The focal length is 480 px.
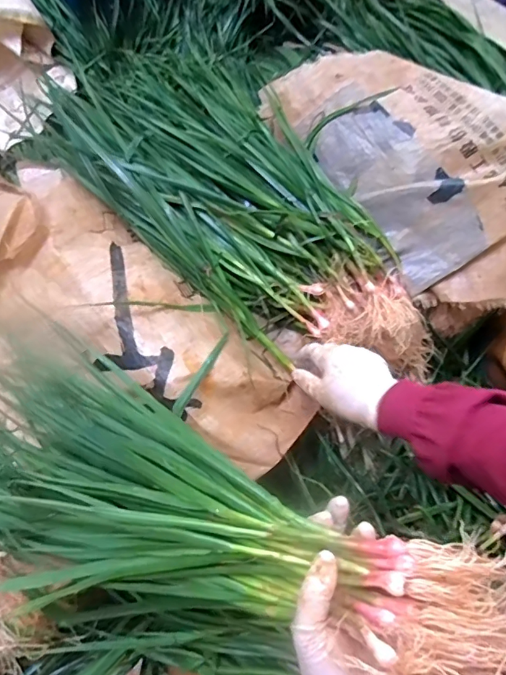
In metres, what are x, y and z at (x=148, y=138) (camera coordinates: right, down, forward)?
(-0.142, -0.270, 0.646)

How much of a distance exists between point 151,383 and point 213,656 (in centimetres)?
32.1

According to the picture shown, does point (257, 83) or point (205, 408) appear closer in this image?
point (205, 408)

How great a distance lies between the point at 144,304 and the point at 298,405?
0.234m

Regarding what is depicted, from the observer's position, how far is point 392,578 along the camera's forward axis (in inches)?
12.39

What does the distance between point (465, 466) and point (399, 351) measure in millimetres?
208

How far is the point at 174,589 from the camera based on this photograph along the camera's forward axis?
39.9cm

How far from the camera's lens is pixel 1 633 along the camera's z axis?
0.467m

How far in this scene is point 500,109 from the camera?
1.981 ft

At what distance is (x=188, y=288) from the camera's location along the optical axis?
24.22 inches

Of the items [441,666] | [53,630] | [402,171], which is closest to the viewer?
[441,666]

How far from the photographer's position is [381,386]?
498 mm

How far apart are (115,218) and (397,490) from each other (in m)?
0.557

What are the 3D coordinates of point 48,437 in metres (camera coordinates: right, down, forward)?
(-0.232, 0.113, 0.540)

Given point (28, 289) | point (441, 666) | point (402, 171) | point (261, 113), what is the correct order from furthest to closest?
point (261, 113)
point (402, 171)
point (28, 289)
point (441, 666)

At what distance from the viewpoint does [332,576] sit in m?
0.327

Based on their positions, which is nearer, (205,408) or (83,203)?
(205,408)

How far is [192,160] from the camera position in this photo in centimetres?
64.5

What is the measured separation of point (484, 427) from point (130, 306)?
385mm

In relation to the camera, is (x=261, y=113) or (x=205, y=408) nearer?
(x=205, y=408)

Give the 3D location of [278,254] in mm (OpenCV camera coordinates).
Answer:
(34, -111, 636)

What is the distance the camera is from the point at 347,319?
23.93 inches

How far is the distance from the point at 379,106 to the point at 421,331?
12.46 inches
